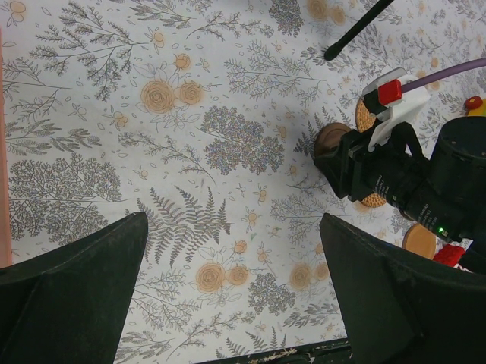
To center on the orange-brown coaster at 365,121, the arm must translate right.
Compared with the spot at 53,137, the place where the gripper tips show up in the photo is lower.
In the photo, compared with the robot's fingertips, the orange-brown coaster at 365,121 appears higher.
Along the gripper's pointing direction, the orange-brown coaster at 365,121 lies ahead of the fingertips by 0.316 metres.
